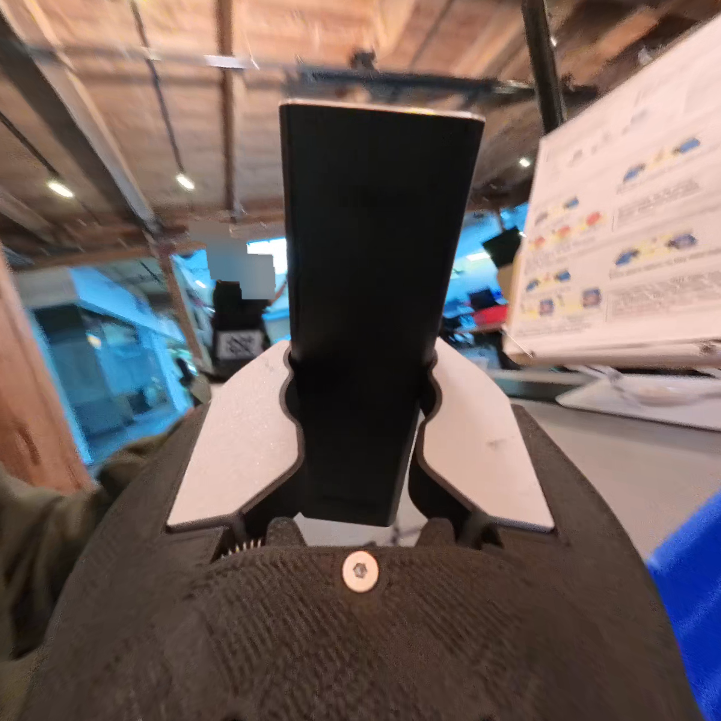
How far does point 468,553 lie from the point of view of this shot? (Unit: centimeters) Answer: 5.3 centimeters
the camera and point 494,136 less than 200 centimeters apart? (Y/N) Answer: N
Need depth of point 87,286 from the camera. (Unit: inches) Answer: 183.9 inches
